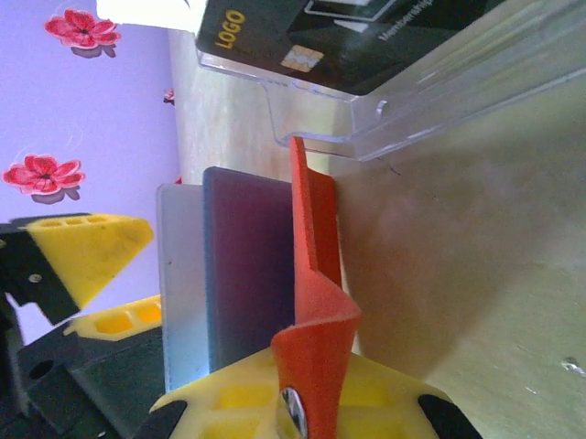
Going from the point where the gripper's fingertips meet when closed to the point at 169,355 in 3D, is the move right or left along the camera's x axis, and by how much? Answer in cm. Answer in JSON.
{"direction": "left", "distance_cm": 3.7}

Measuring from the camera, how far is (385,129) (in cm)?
11.2

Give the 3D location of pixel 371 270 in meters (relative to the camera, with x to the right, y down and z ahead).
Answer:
(0.027, 0.018, 0.125)

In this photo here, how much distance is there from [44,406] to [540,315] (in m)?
0.12

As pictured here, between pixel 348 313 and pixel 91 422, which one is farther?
pixel 91 422

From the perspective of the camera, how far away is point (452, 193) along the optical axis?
0.295ft

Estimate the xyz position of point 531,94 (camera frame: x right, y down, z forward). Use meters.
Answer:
(0.047, -0.025, 0.070)

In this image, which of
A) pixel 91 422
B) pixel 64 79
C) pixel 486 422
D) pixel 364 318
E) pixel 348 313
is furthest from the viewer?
pixel 64 79

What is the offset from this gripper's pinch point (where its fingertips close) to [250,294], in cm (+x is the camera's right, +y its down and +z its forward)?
(-1.4, -1.6, 0.4)

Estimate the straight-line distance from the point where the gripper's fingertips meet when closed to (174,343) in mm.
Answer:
36

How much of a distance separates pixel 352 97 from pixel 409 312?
0.248 ft

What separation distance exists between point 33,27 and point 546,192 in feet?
2.70

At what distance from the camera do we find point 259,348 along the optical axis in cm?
9.7

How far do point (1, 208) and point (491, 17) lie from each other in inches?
29.40

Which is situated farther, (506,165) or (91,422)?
(91,422)

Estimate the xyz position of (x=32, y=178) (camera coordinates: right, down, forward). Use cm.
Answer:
(-45.7, -7.2, 61.2)

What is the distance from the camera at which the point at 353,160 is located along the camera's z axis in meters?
0.13

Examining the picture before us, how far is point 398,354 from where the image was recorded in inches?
4.53

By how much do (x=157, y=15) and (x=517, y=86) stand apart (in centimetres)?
33.3

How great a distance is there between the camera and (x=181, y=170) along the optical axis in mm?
598

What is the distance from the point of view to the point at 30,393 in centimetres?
9.3

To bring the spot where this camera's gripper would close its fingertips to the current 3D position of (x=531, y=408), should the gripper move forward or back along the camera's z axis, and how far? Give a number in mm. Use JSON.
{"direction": "back", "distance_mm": 17}

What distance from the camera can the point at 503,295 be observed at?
7.9 cm

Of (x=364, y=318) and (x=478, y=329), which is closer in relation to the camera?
(x=478, y=329)

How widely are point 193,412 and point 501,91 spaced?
8.8 centimetres

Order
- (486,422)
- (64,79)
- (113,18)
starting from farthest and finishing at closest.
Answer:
(64,79) → (113,18) → (486,422)

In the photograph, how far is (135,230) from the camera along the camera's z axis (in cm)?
21.9
